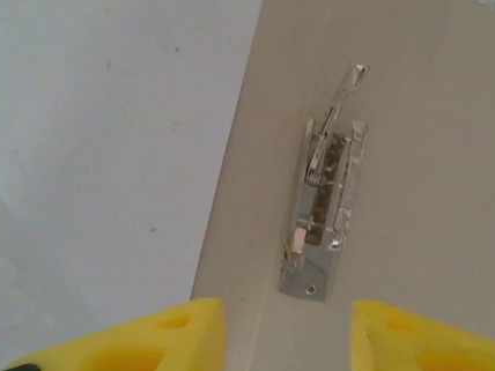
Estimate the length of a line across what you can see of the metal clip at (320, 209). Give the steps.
Real size: about 12.8 cm
Opposite edges: (303, 299), (348, 68)
Size in pixels = sqrt((348 - 303)^2 + (299 - 68)^2) = 235 px
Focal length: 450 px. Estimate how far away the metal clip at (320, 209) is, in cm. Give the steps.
Distance = focal length * real size / size in pixels = 450 * 12.8 / 235 = 24.5 cm
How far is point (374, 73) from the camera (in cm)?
27.2
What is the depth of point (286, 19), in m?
0.263
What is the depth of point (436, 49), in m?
0.282
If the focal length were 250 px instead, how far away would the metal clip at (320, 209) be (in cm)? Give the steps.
Distance = focal length * real size / size in pixels = 250 * 12.8 / 235 = 13.6 cm
